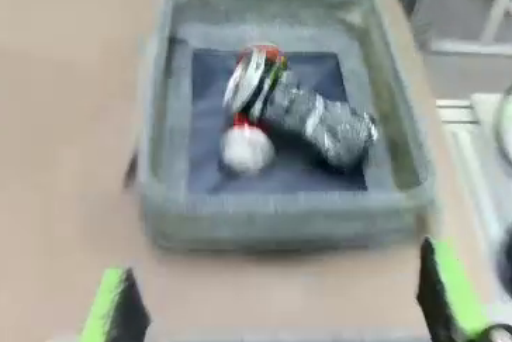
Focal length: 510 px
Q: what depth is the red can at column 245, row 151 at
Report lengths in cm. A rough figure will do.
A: 42 centimetres
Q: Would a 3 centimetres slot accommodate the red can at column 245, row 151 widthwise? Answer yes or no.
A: no
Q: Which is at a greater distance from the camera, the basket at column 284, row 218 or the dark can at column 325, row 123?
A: the dark can
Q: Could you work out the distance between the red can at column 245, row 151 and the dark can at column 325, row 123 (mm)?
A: 75 millimetres
